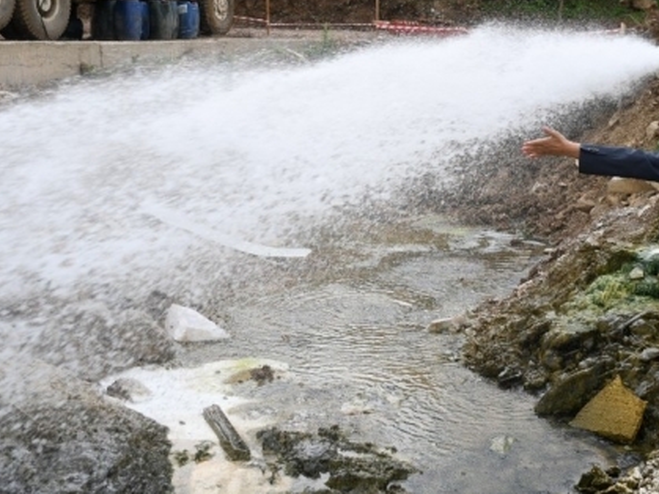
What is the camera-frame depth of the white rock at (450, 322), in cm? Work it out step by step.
Edges: (427, 329), (468, 321)
Real span across the line of sight ≈ 29.4 cm
Span in the image = sqrt((468 - 427)^2 + (329 - 321)^2) = 42 px
Focal length ≈ 980 px
Depth = focal length * real span / span in the image = 980 * 29.4 / 42 = 686.0 cm
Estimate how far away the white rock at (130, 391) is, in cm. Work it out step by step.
Edges: (106, 385), (150, 394)
Real span across the line of sight ≈ 25.4 cm
Span in the image = sqrt((150 - 106)^2 + (394 - 385)^2) = 45 px
Depth = focal length * real span / span in the image = 980 * 25.4 / 45 = 553.2 cm
